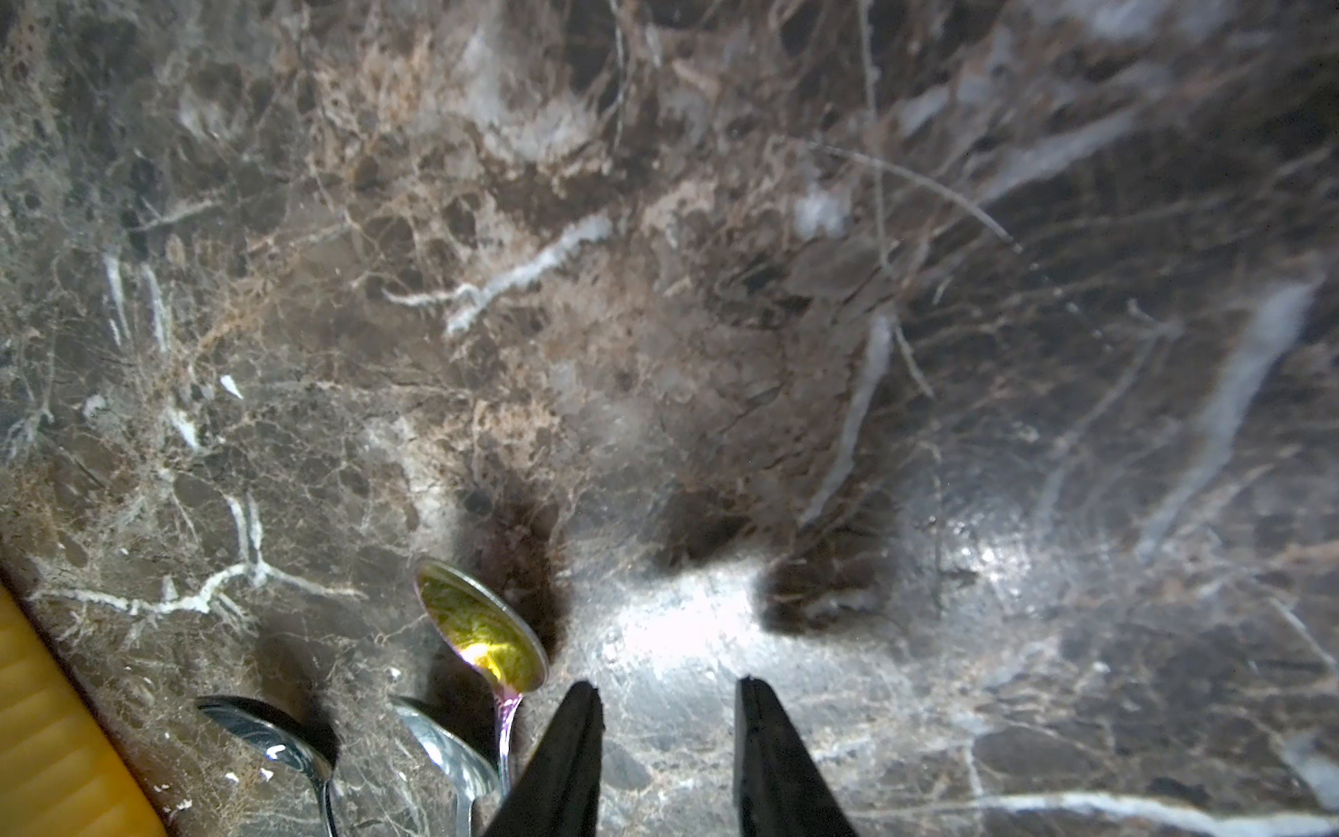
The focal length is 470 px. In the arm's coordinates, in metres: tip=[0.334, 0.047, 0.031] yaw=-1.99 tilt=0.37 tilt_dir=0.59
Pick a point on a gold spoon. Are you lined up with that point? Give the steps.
Gold spoon: pixel (482, 629)
Going straight down, the gripper lands at: (693, 630)
Offset right in the picture ≈ -0.054 m
Offset up in the picture ≈ -0.007 m
Picture right, in the arm's axes = (cos(yaw), sin(yaw)) = (cos(-1.99), sin(-1.99)) = (-0.407, -0.913)
Picture up, in the arm's axes = (-sin(yaw), cos(yaw)) = (0.913, -0.407)
Move = offset right · picture right + offset up · picture up = -0.054 · (-0.407, -0.913) + (-0.007) · (0.913, -0.407) = (0.016, 0.052) m
New position = tip + move = (0.334, 0.047) + (0.016, 0.052) = (0.350, 0.099) m
Distance to move = √(0.016² + 0.052²) = 0.054 m
Lined up (within 0.02 m)? 0.054 ≥ 0.02, so no
